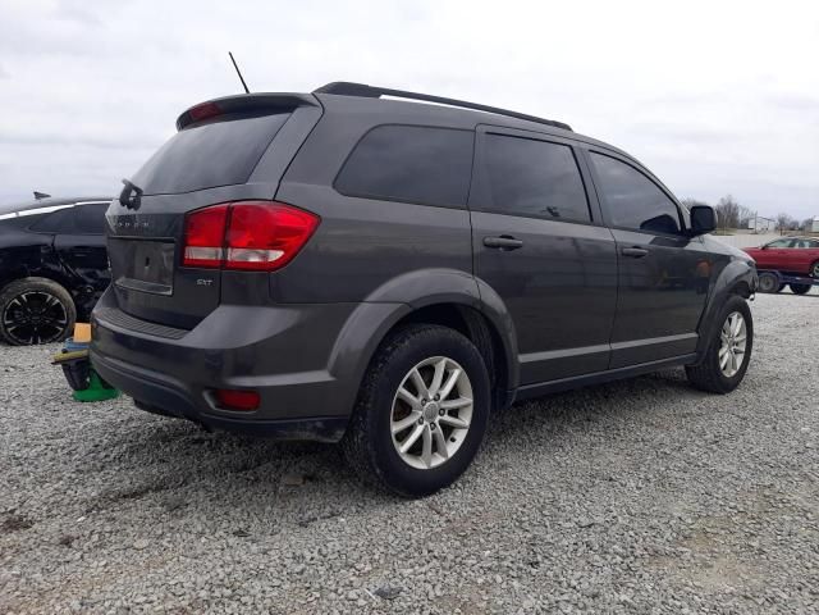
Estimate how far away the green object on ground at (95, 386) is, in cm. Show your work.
Edges: (90, 372), (117, 396)
True size ≈ 24.5 cm
Apparent size = sqrt((117 - 90)^2 + (396 - 372)^2) = 36 px
Focal length ≈ 650 px
Distance = focal length * true size / apparent size = 650 * 24.5 / 36 = 442.4 cm
